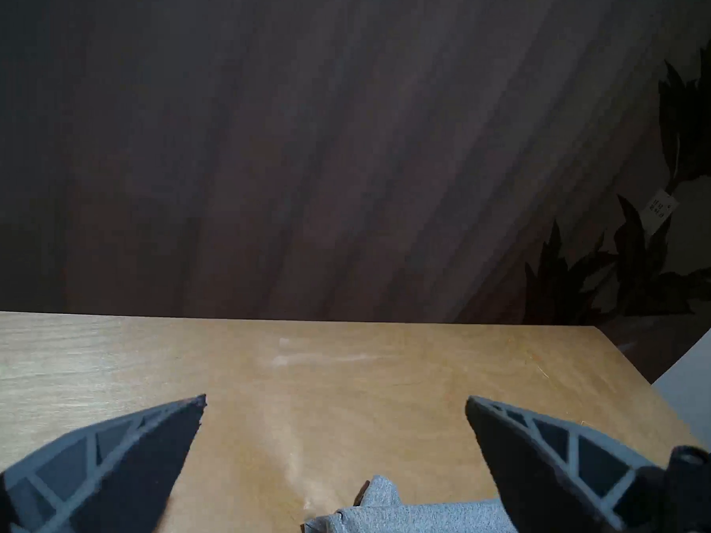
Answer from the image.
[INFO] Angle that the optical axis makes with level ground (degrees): 27 deg
